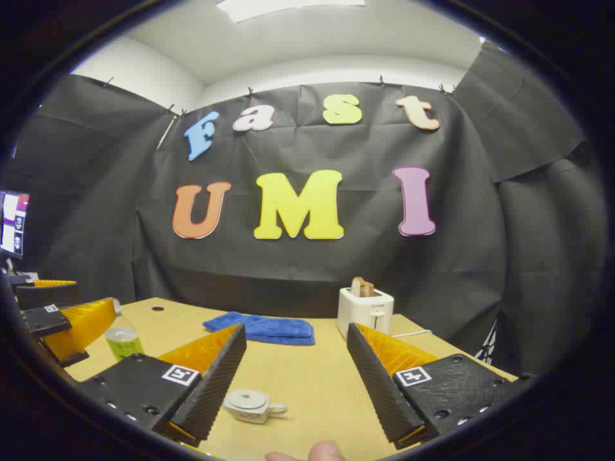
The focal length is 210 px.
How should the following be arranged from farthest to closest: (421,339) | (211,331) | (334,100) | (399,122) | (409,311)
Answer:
1. (334,100)
2. (399,122)
3. (409,311)
4. (211,331)
5. (421,339)

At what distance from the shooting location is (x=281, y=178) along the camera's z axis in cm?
84.4

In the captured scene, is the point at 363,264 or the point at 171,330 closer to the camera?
the point at 171,330

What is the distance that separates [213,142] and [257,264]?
0.789 meters

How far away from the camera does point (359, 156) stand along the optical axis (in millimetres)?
809

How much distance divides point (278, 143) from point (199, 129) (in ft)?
1.923

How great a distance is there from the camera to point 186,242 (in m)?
0.840

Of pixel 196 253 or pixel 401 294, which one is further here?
pixel 196 253

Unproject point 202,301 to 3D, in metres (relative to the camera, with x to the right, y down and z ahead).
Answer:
(-0.478, 0.367, 0.790)

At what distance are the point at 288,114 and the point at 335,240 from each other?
0.784 meters

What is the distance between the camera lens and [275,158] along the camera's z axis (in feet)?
2.847

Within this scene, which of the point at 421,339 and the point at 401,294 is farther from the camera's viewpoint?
the point at 401,294

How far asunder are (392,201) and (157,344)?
0.954 meters

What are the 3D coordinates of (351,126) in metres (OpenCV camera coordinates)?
(0.213, -0.565, 0.847)

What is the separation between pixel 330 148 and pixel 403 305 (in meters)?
0.813

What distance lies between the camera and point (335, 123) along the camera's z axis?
867 mm

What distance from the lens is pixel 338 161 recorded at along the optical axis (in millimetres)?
822

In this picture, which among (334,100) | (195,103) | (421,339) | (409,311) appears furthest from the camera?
(195,103)

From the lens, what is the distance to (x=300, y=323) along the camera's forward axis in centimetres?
62.8

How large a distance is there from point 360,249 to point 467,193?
0.571 metres

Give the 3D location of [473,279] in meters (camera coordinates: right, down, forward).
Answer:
(0.701, 0.225, 0.624)

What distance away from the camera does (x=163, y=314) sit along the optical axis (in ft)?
1.910

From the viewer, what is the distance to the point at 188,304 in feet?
2.607
